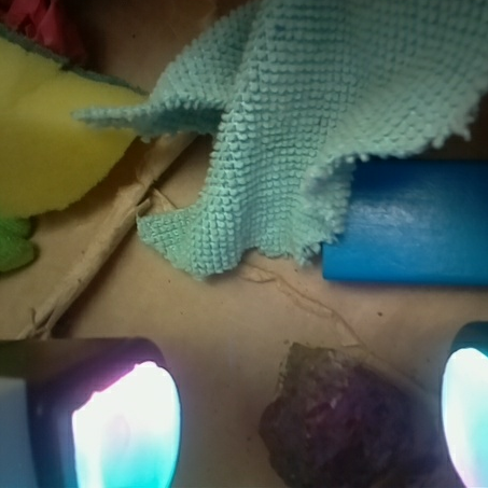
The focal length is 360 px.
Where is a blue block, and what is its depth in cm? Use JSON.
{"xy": [434, 223], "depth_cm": 8.0}
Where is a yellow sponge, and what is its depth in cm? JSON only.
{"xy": [32, 158], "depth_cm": 7.9}
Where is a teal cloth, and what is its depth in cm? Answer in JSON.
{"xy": [344, 67], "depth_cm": 7.2}
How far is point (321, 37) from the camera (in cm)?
6.9
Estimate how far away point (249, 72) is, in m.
0.07
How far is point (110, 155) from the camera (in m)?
0.09
